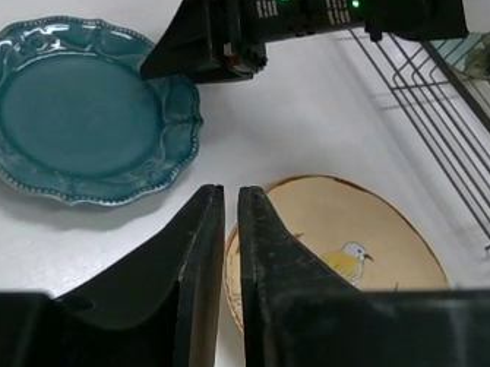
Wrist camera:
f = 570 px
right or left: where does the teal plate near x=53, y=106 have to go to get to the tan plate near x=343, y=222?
right
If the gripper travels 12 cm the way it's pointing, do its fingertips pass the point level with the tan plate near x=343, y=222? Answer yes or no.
no
